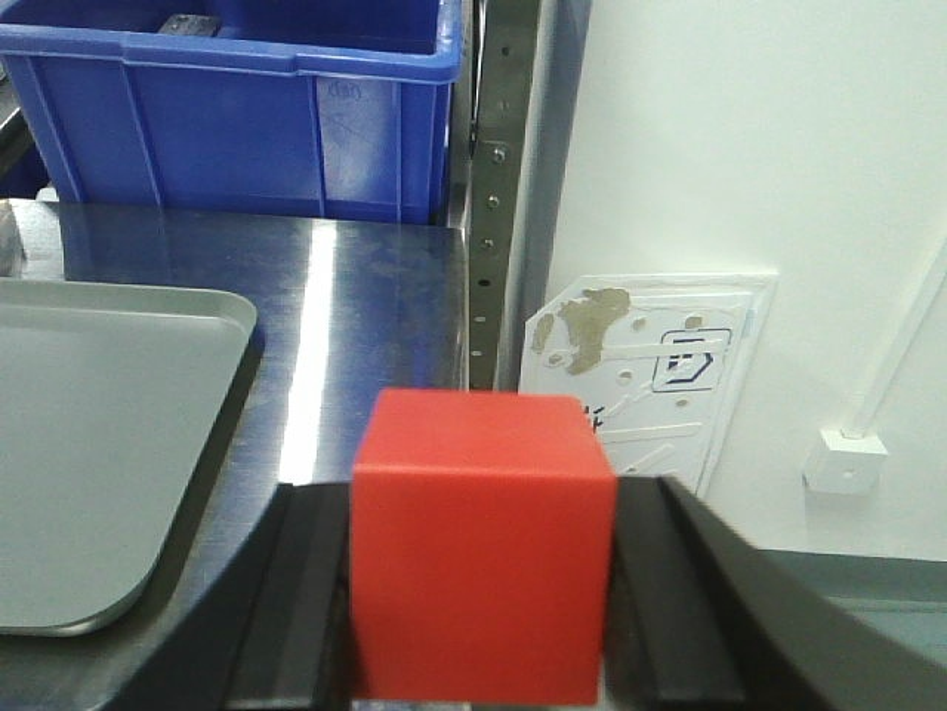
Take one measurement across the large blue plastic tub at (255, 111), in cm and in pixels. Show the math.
True size ~ 31.2 cm
Edge pixels: (24, 111), (447, 111)
Size in pixels = 447 - 24 = 423 px
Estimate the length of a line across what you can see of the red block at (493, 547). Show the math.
True size ~ 3.3 cm
Edge pixels: (350, 542), (610, 552)
Size in pixels = sqrt((610 - 350)**2 + (552 - 542)**2) = 260 px
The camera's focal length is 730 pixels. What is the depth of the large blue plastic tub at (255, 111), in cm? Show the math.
Distance from the camera = focal length * true size / size in pixels = 730 * 31.2 / 423 = 53.8 cm
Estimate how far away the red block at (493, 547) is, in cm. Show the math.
Distance from the camera = focal length * true size / size in pixels = 730 * 3.3 / 260 = 9.3 cm
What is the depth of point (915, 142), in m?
0.79
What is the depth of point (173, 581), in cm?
31.4
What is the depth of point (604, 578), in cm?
9.3
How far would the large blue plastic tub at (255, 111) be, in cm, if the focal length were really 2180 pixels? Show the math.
Distance from the camera = focal length * true size / size in pixels = 2180 * 31.2 / 423 = 160.8 cm
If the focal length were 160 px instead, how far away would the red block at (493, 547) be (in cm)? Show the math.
Distance from the camera = focal length * true size / size in pixels = 160 * 3.3 / 260 = 2.0 cm
